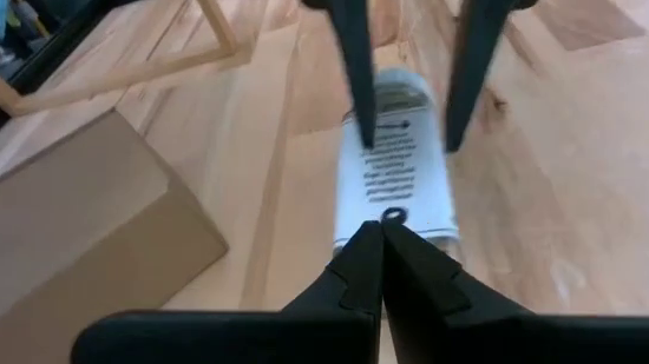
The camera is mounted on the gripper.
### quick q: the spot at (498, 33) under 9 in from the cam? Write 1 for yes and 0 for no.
1

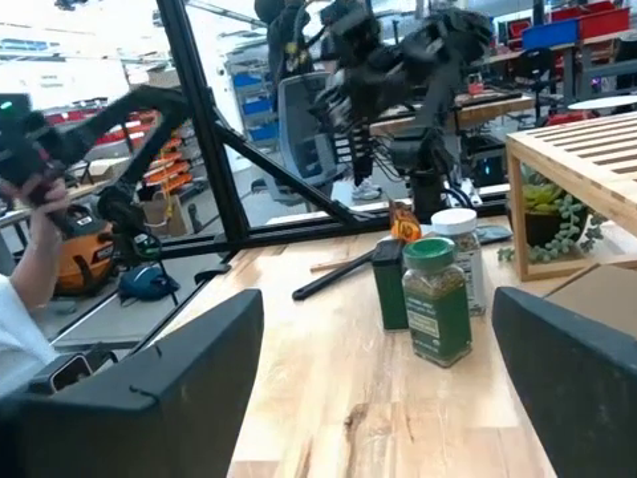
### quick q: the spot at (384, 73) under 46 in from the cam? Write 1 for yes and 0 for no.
1

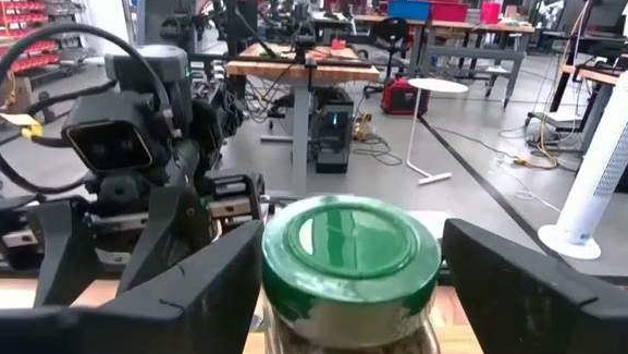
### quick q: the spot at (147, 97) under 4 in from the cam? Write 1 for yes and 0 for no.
0

